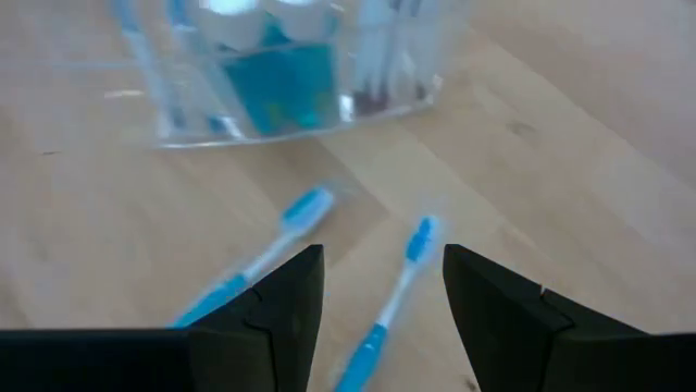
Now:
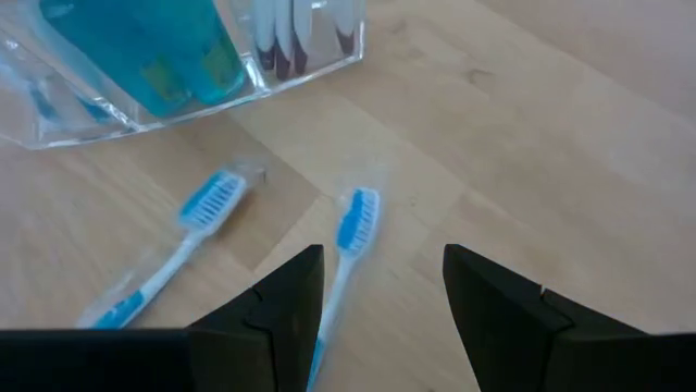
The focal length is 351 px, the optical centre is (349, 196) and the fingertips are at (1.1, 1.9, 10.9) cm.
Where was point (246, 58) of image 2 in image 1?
[342, 95]
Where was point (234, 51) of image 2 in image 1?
[332, 89]
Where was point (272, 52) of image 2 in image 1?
[363, 93]
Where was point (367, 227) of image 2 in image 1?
[429, 245]
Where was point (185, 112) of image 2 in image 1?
[283, 133]
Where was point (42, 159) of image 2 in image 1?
[161, 156]
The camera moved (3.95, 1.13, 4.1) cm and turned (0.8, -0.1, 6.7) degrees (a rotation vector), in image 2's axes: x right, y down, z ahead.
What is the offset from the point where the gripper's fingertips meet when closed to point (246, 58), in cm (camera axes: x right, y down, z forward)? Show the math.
In image 1: (342, 95)
Lens distortion: small
Without the rotation = (342, 95) rotated by (-0.8, 0.1, -6.7) degrees = (331, 102)
Shift in x = 331 - 246 = 85 px
Pixels from centre = 331 - 349 = -18 px
Depth = (focal length · move right - pixels from centre · move ahead) / shift = (351 · 3.95 - (-18) · 4.1) / 85 = (1386.45 - (-73.8)) / 85 = 1460.25 / 85 = 17.2 cm
Right of the camera = (x - centre x) · depth / focal length = (246 - 349) · 17.2 / 351 = -5.0 cm
Down from the camera = (y - centre y) · depth / focal length = (58 - 196) · 17.2 / 351 = -6.8 cm
From the fingertips = (right, down, depth) - fingertips = (-5.0, -6.8, 17.2) - (1.1, 1.9, 10.9) = (-6.1, -8.7, 6.3) cm
Between the fingers? no
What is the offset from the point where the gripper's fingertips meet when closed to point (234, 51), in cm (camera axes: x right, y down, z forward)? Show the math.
In image 1: (332, 89)
Lens distortion: small
Without the rotation = (332, 89) rotated by (-0.8, 0.1, -6.7) degrees = (321, 97)
Shift in x = 321 - 234 = 87 px
Pixels from centre = 321 - 349 = -28 px
Depth = (focal length · move right - pixels from centre · move ahead) / shift = (351 · 3.95 - (-28) · 4.1) / 87 = (1386.45 - (-114.8)) / 87 = 1501.25 / 87 = 17.3 cm
Right of the camera = (x - centre x) · depth / focal length = (234 - 349) · 17.3 / 351 = -5.7 cm
Down from the camera = (y - centre y) · depth / focal length = (51 - 196) · 17.3 / 351 = -7.1 cm
From the fingertips = (right, down, depth) - fingertips = (-5.7, -7.1, 17.3) - (1.1, 1.9, 10.9) = (-6.8, -9.0, 6.4) cm
Between the fingers? no
